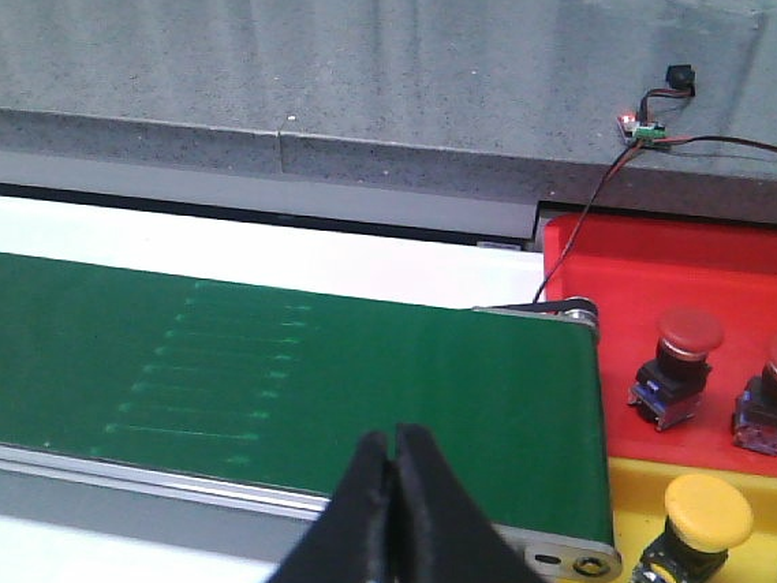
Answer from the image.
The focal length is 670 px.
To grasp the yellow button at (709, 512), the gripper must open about 4 centimeters.
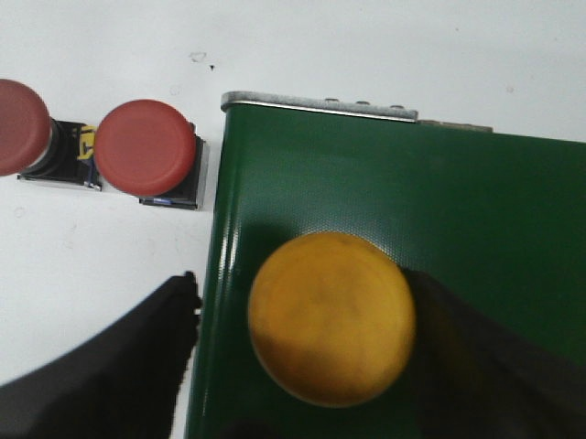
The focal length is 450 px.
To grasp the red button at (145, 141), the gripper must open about 4 centimeters.
